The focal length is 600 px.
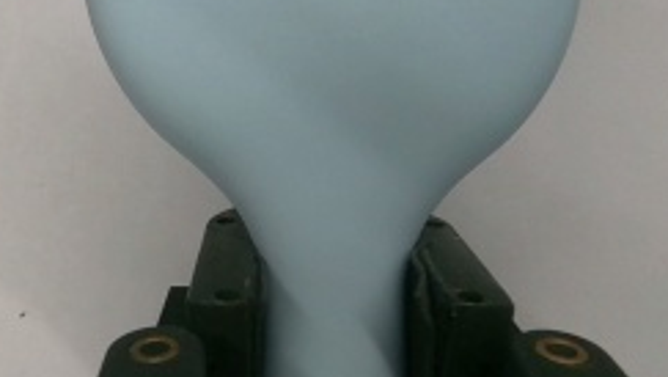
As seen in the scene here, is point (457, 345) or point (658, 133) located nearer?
point (457, 345)

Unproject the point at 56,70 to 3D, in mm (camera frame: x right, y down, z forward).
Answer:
(-89, -38, 187)

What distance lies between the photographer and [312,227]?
0.086 m

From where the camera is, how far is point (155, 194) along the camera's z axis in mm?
168

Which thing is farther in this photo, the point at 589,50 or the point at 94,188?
the point at 589,50

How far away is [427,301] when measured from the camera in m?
0.082

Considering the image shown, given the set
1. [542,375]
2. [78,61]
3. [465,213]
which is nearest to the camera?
[542,375]

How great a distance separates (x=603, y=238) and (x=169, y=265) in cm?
11.6

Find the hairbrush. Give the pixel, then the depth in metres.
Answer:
(328, 78), 0.080 metres

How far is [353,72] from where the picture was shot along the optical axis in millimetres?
80

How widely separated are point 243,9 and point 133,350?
44mm

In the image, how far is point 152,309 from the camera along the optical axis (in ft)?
0.503

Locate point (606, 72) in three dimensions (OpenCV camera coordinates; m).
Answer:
(0.079, -0.034, 0.188)

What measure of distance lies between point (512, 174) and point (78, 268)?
123mm

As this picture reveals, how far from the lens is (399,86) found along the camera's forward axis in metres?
0.081

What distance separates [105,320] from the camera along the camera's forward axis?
0.152m

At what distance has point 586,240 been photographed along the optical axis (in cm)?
16.4

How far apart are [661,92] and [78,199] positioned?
17.1 cm
